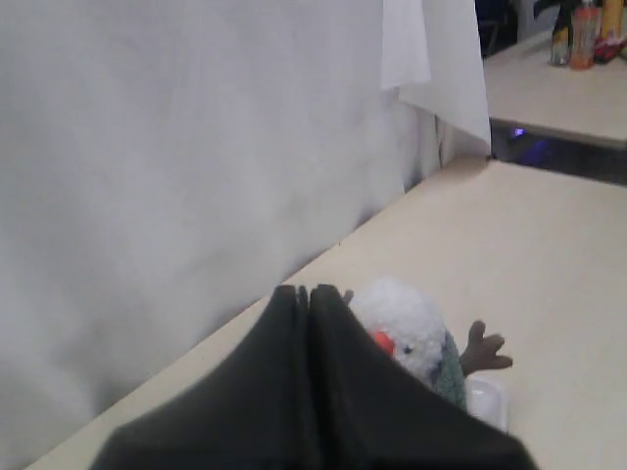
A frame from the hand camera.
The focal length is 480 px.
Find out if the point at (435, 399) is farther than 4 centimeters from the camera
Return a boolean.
True
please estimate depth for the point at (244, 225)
74.8 centimeters
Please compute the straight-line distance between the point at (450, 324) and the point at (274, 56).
46.0 centimeters
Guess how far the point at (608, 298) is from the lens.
67.3 centimeters
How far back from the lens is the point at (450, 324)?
68.8 centimeters
